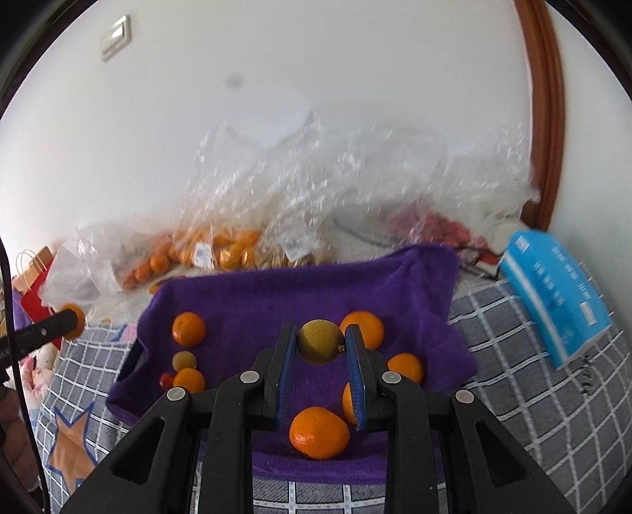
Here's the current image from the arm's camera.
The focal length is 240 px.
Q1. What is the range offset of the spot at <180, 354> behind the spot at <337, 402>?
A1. About 31 mm.

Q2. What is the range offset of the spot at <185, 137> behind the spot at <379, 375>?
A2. About 248 mm.

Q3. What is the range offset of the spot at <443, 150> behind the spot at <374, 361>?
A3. About 93 mm.

